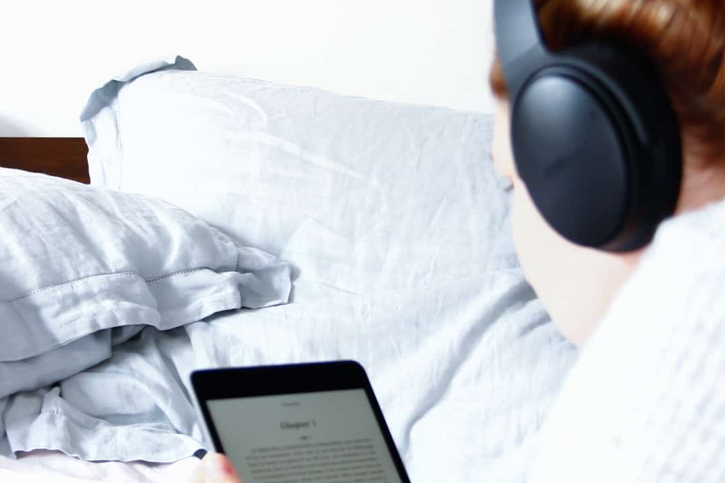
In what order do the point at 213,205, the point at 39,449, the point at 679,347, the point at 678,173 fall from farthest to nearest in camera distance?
the point at 213,205 > the point at 39,449 > the point at 678,173 > the point at 679,347

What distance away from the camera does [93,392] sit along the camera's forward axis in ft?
4.01

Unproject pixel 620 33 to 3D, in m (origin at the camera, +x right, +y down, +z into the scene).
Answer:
(0.12, -0.10, 0.52)

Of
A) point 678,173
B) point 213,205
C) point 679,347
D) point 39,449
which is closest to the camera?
point 679,347

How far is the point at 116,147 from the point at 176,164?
0.71ft

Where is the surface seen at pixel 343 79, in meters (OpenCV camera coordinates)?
(-0.03, -0.27, 1.88)

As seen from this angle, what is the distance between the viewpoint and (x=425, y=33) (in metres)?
1.88

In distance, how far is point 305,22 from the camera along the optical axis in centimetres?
185

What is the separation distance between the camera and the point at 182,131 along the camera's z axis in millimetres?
1516

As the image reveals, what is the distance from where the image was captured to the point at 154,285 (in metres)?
1.29

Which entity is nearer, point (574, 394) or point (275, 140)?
point (574, 394)

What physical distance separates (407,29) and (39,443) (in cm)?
101

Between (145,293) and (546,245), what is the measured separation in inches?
28.8

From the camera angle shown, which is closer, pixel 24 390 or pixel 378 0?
pixel 24 390

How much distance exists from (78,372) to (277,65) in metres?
0.77

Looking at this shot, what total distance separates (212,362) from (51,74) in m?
0.75

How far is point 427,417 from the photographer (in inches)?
46.6

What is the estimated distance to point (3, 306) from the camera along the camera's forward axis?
1.17 metres

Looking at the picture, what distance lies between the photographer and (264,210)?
1.41 meters

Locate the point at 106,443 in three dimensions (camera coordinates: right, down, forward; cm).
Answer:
(-27, 21, 115)

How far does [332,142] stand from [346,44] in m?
0.46

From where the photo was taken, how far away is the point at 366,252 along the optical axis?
1.36 m

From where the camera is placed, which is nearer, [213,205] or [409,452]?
[409,452]
